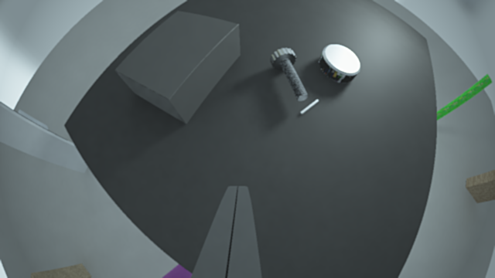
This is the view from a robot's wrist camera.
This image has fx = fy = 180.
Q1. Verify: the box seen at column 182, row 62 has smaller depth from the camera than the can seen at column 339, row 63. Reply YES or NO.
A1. YES

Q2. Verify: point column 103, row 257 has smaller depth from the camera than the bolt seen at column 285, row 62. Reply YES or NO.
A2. NO

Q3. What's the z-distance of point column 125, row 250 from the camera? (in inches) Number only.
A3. 35.8

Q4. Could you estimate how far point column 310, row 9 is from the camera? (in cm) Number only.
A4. 41.9

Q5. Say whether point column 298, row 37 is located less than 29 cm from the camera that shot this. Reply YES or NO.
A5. NO

